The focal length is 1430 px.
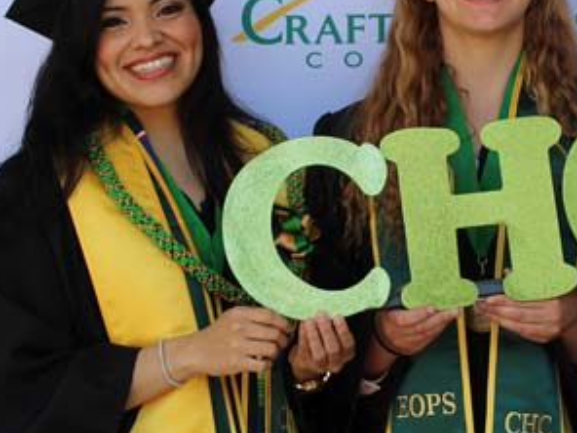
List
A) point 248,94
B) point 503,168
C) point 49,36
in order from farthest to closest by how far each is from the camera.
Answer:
point 248,94 → point 49,36 → point 503,168

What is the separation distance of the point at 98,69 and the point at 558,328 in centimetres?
104

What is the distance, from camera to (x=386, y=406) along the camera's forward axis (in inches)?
109

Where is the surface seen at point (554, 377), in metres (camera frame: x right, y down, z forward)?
(0.51, 0.31, 2.74)

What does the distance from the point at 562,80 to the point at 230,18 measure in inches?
38.5

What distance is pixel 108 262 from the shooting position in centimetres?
276

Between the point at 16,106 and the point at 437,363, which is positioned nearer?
the point at 437,363

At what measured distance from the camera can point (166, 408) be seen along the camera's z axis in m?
2.73

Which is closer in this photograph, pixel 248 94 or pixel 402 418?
pixel 402 418

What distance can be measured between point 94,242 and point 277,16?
98 centimetres

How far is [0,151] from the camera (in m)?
3.60

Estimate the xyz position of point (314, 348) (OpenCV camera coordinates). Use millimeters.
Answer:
(48, 235, 2579)

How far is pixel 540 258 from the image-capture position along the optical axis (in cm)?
249

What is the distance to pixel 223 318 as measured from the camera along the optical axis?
8.67 ft

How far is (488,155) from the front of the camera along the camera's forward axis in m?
2.80

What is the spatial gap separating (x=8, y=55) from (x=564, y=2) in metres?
1.39

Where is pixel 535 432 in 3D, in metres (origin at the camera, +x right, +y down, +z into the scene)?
(0.47, 0.41, 2.71)

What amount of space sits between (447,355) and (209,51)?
81cm

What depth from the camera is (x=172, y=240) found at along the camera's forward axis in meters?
2.76

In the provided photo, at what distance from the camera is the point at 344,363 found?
272 cm

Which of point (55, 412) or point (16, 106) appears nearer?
point (55, 412)

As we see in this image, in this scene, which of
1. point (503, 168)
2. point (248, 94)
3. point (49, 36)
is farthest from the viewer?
point (248, 94)

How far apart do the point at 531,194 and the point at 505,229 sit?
7.0 inches
